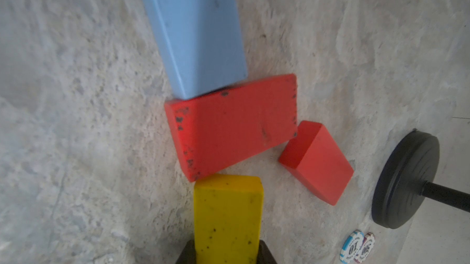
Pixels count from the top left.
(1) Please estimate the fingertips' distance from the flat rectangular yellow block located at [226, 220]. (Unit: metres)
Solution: It measures 0.027 m.
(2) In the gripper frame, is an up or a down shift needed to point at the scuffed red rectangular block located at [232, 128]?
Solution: The gripper should go up.
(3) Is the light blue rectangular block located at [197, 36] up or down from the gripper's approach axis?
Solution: The gripper should go up.
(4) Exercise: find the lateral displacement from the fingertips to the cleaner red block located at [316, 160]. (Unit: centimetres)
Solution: Best guess: 5.5 cm to the right.
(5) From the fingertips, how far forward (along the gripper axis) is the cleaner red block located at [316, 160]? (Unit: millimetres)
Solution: Around 28 mm forward.
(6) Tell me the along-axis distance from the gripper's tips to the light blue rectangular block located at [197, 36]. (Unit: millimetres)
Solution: It's 5 mm.
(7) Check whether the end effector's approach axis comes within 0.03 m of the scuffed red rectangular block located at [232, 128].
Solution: No
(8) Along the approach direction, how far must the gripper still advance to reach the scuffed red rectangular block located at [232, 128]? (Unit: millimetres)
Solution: About 5 mm, forward only.
